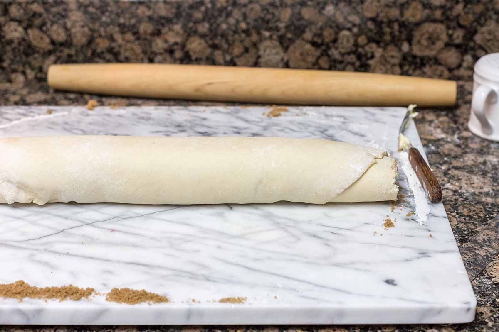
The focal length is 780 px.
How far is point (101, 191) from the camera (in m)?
0.769
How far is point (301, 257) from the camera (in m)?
0.716
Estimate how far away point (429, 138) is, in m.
0.924
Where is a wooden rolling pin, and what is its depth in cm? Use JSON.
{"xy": [254, 84], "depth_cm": 97.4}
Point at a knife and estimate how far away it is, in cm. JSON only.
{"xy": [419, 161], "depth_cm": 80.9}
